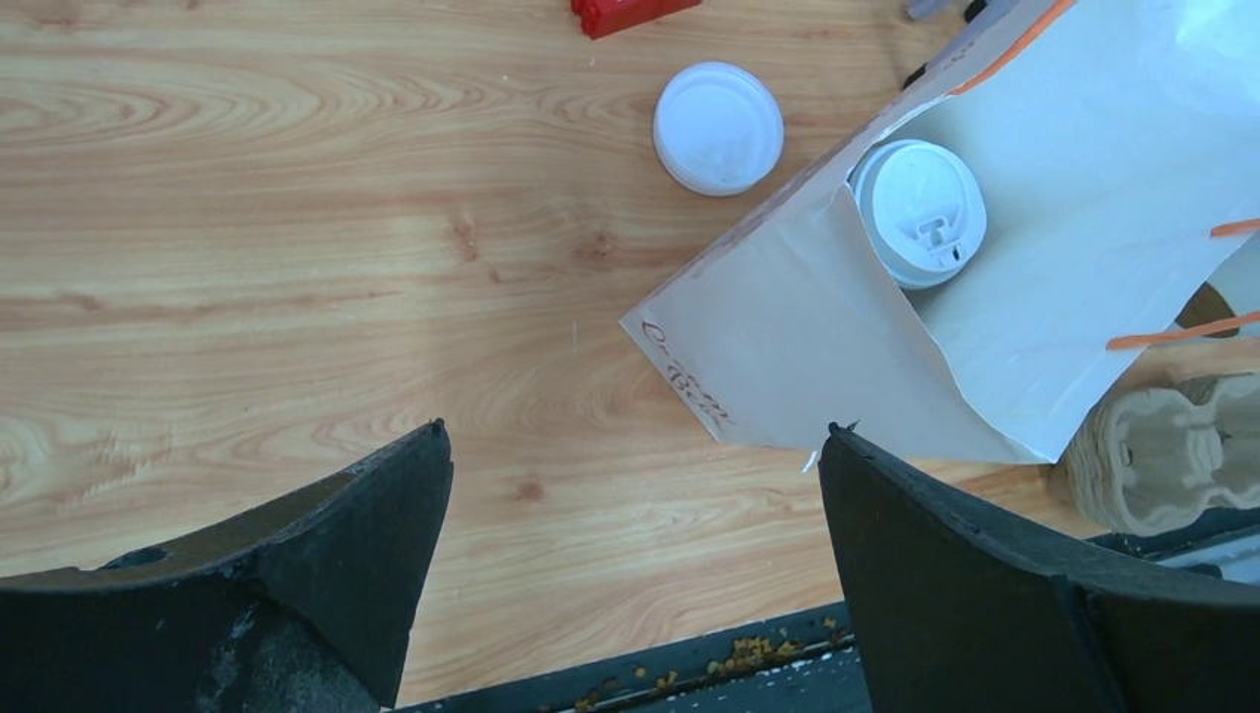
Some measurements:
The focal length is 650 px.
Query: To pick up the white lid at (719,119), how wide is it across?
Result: approximately 93 mm
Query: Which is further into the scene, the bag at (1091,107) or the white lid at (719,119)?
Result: the white lid
